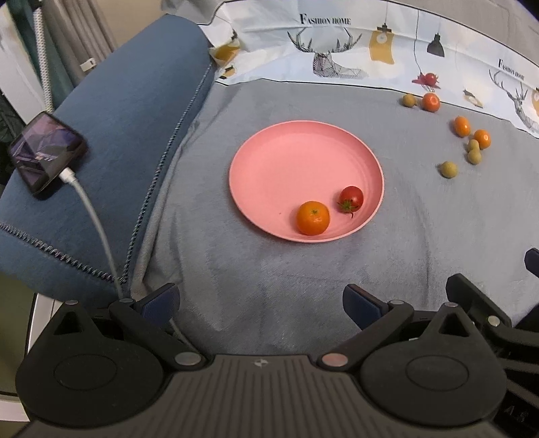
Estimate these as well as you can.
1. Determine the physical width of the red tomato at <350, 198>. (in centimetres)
3.0 centimetres.
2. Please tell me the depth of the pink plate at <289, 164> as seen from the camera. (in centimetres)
34.1 centimetres.
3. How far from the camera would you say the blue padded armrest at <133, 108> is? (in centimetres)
27.1 centimetres.
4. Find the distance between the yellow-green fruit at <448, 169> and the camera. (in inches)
12.0 inches.
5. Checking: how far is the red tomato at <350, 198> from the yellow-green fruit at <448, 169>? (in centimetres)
19.1 centimetres.
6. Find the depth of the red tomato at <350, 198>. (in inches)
11.3 inches.
